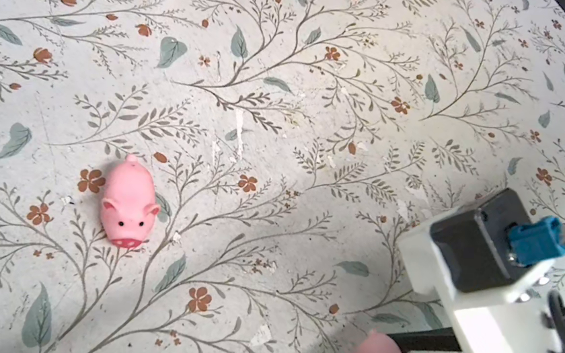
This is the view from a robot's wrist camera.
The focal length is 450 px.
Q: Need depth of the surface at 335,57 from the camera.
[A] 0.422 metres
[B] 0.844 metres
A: A
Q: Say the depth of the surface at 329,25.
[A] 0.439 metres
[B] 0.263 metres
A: A
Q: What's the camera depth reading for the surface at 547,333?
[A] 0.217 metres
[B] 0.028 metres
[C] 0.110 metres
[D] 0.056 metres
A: A
